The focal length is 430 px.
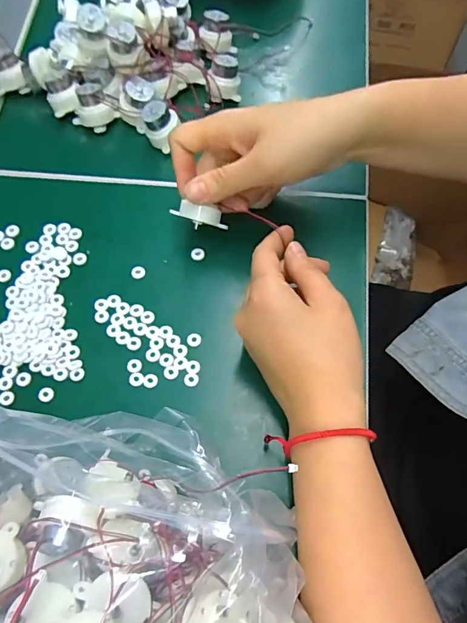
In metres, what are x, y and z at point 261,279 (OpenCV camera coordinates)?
(0.018, -0.016, 0.280)

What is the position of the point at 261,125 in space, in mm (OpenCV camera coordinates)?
(20, -120, 326)

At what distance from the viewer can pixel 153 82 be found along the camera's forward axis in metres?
0.44

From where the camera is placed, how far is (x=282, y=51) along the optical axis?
49.2cm

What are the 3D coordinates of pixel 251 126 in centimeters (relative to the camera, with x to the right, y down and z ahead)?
(1.3, -11.9, 32.7)

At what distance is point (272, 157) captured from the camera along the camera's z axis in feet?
1.05

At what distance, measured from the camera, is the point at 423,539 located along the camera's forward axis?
13.94 inches

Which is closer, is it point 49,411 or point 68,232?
point 49,411

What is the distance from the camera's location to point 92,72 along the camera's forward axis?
1.439 feet

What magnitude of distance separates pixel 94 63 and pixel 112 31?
37 mm

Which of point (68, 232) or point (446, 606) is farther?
point (68, 232)

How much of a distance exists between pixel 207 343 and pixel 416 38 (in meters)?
1.30

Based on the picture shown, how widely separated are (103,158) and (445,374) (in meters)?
0.36

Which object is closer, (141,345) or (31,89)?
(141,345)

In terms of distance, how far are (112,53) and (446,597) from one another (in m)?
0.53

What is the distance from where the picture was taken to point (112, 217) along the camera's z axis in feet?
1.31

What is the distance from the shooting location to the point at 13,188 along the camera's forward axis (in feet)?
1.35

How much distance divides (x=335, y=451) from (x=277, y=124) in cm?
22.2

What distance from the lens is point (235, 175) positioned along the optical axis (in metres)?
0.33

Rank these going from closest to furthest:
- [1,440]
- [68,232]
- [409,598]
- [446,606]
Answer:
[409,598] < [1,440] < [446,606] < [68,232]

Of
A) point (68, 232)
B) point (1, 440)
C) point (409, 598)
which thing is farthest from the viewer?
point (68, 232)

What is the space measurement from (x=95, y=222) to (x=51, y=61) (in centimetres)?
16.8

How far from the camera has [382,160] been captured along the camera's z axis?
0.36 metres
